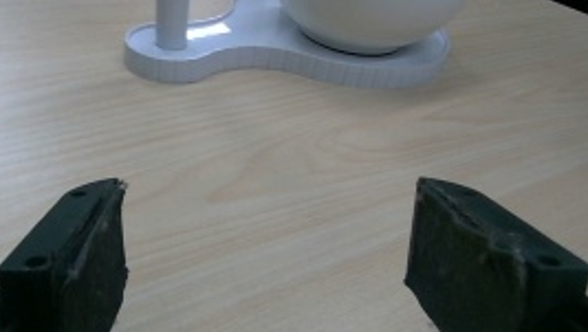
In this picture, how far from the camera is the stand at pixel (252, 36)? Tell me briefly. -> Looks like 0.321 m.
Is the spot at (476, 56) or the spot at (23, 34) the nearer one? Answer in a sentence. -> The spot at (23, 34) is closest.
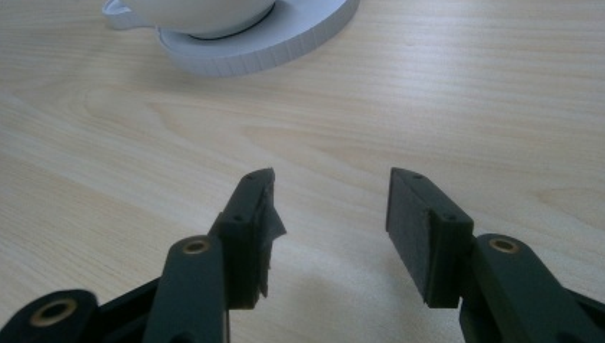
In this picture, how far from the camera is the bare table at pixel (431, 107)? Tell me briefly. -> Looks like 0.160 m.
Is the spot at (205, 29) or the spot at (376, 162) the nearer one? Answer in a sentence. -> The spot at (376, 162) is closest.
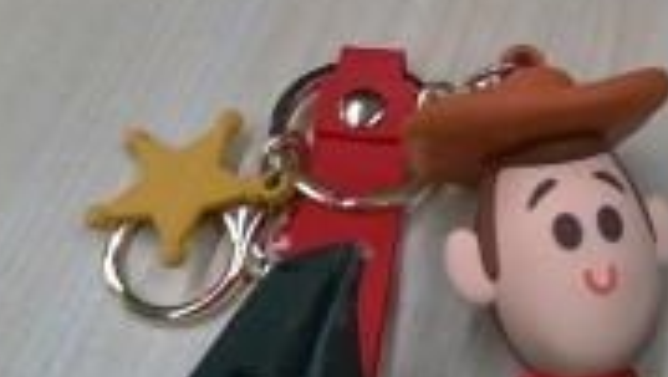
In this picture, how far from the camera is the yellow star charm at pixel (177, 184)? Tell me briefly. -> Looks like 0.137 m.
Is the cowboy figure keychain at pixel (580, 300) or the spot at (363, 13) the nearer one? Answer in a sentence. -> The cowboy figure keychain at pixel (580, 300) is closest.
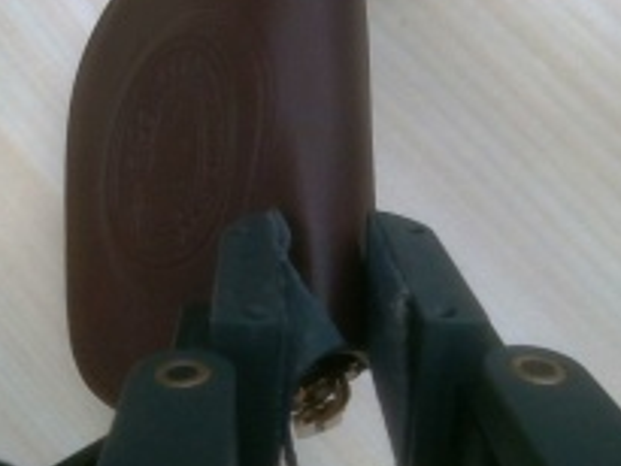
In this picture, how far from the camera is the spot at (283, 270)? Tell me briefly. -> Looks like 0.091 m.
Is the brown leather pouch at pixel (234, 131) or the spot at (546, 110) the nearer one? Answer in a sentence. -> The brown leather pouch at pixel (234, 131) is closest.
